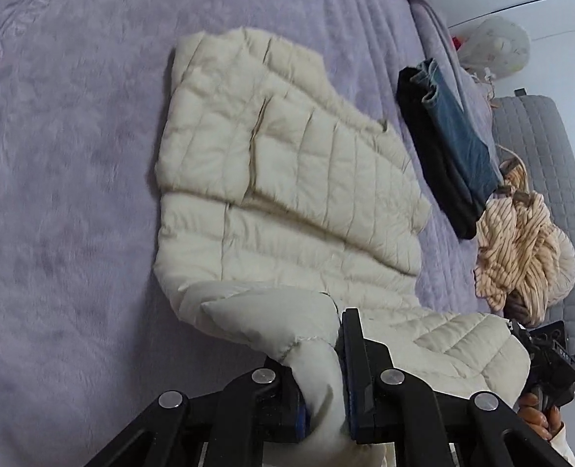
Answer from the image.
depth reading for the spot at pixel x=155, y=128: 9.5 inches.
depth difference (the spot at pixel x=557, y=116 farther than the spot at pixel x=104, y=51): 34.6 inches.
deeper of the spot at pixel x=321, y=219 and the spot at pixel x=349, y=130: The spot at pixel x=349, y=130.
the spot at pixel x=334, y=117 compared to the spot at pixel x=294, y=206, nearer: The spot at pixel x=294, y=206.
d(the spot at pixel x=349, y=130, the spot at pixel x=557, y=116): 64.2 inches.
